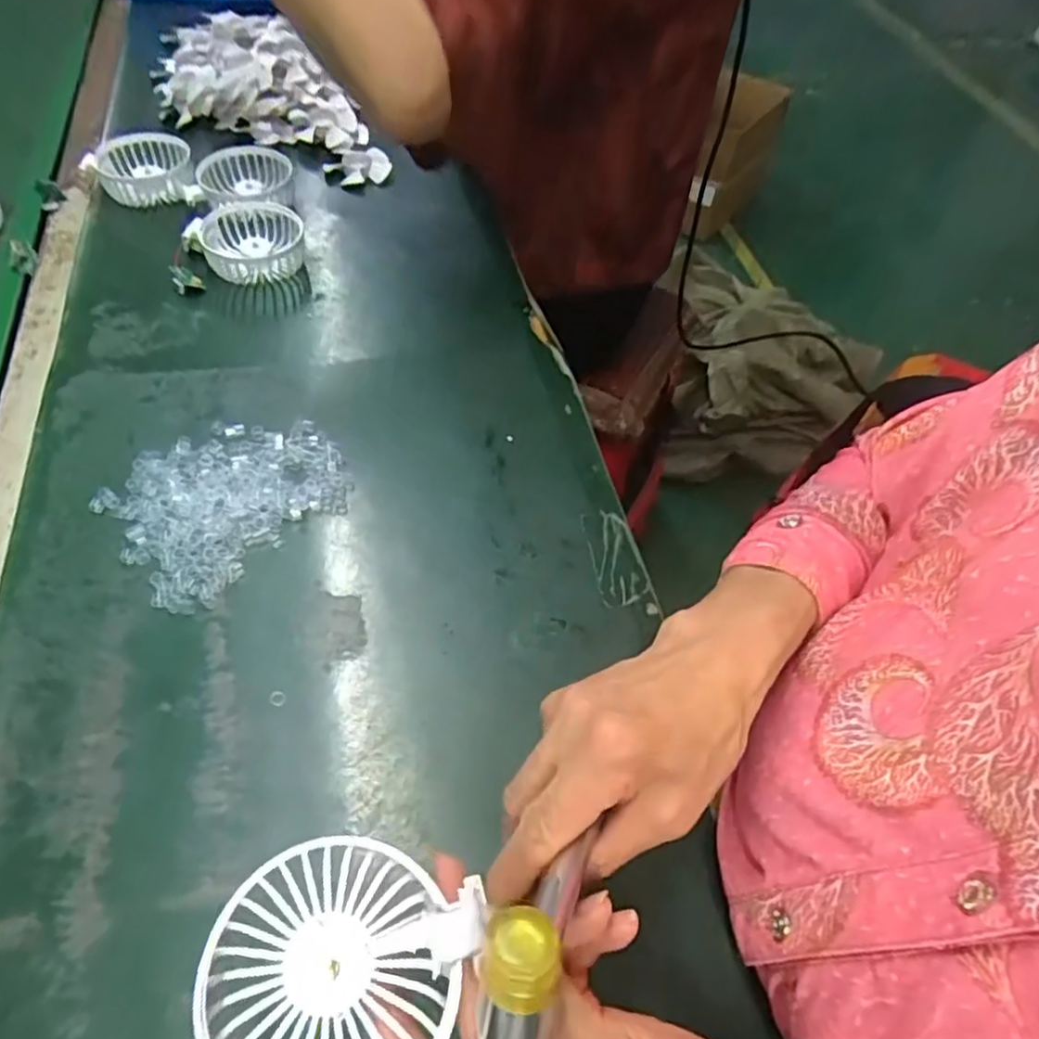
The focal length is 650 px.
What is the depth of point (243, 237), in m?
0.576
